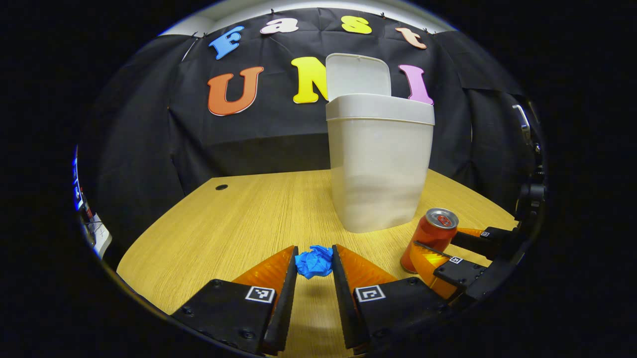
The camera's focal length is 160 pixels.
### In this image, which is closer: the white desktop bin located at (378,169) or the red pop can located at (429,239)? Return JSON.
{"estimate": "red pop can"}

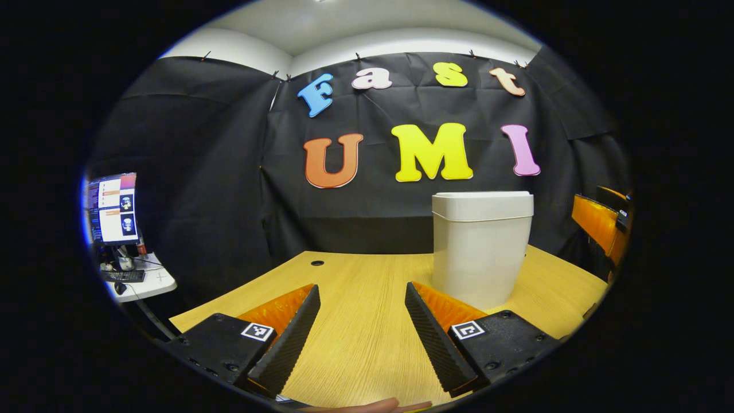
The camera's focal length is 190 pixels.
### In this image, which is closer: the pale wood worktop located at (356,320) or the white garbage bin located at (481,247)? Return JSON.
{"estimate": "white garbage bin"}

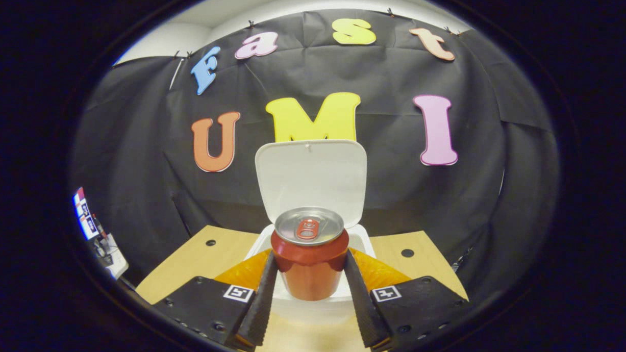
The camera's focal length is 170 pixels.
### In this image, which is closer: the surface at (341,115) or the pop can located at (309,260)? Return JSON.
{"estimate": "pop can located at (309,260)"}

